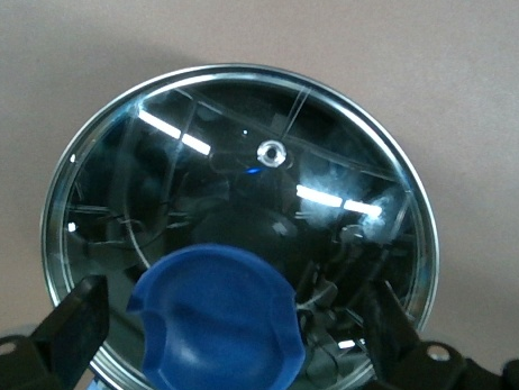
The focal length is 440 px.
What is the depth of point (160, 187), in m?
0.195
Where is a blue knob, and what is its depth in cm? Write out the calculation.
Position in the image: (218, 322)
Edge pixels: (142, 324), (298, 324)
Size in the image = 298 − 142 = 156 px
Physical size ≈ 5.2 cm
Depth = focal length × physical size / size in the image = 440 × 5.2 / 156 = 14.7 cm
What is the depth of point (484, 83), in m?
0.253
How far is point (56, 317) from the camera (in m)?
0.120
